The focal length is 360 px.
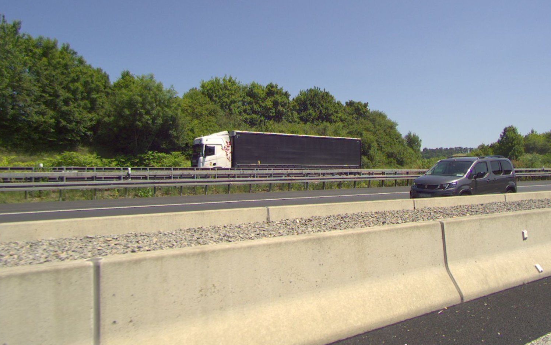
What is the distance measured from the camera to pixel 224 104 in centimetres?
4862

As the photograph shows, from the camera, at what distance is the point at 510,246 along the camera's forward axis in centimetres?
485

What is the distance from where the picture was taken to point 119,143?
37.6 m

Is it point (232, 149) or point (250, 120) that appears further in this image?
point (250, 120)

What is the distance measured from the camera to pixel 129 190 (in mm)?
18148

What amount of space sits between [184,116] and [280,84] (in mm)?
21622

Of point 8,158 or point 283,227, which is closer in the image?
point 283,227

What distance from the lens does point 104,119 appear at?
37.3 metres

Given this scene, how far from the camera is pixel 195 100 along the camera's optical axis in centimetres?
4634

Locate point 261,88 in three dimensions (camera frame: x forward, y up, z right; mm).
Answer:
(53180, 11914, -2052)

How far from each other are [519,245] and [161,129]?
40230 mm

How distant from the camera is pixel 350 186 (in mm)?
22491

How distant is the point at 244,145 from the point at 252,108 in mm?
28858

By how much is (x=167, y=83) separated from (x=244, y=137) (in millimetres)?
14085

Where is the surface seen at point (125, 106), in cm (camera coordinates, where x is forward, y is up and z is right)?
(3621, 646, -1520)

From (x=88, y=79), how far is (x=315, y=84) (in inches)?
1350

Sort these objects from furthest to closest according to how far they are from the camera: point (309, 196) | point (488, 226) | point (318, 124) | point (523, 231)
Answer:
1. point (318, 124)
2. point (309, 196)
3. point (523, 231)
4. point (488, 226)

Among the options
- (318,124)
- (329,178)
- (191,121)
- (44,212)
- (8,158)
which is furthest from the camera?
(318,124)

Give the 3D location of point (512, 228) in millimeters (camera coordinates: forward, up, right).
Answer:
(4958, -727, 3182)

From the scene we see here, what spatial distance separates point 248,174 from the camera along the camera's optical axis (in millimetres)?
22965

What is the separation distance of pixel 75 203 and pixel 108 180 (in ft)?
11.2

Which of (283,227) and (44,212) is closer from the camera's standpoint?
(283,227)

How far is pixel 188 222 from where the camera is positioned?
16.9 feet
